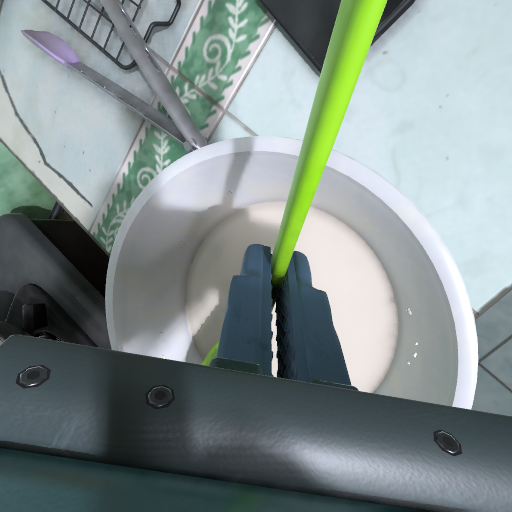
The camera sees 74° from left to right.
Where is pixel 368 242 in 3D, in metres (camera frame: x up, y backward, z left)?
(0.009, -0.214, -0.071)

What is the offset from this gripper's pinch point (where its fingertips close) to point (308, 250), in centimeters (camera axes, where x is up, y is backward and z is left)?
(0.9, -8.3, -2.9)

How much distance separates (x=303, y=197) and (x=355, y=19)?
0.149 feet

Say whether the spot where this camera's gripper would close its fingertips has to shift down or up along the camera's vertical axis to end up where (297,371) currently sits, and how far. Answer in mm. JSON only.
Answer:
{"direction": "down", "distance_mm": 24}

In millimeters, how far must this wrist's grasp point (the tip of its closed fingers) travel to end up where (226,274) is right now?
118

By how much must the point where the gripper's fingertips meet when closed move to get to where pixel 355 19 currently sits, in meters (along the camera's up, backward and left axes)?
(0.053, 0.083, -0.013)

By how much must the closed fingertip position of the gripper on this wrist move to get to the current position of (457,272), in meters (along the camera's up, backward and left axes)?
(-0.003, -0.003, -0.085)

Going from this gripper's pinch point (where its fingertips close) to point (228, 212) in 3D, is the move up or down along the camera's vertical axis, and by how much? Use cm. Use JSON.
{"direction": "up", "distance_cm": 3.7}

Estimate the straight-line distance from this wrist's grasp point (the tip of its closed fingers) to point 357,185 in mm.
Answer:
61

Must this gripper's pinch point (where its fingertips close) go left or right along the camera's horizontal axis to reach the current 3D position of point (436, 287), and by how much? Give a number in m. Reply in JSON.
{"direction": "right", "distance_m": 0.080}

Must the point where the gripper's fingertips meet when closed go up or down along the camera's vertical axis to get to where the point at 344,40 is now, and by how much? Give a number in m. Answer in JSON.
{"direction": "up", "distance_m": 0.051}

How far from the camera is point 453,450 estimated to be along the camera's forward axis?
58 mm

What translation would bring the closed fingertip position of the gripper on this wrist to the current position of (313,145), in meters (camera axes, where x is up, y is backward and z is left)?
(0.034, 0.062, -0.008)

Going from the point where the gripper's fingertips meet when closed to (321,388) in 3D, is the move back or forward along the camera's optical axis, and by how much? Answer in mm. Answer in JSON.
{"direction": "back", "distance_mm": 88}

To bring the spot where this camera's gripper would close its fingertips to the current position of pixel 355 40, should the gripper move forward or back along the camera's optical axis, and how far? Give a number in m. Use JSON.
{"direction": "back", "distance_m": 0.081}

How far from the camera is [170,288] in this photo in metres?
0.276

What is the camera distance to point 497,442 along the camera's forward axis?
0.061 m

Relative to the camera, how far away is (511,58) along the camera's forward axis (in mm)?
208
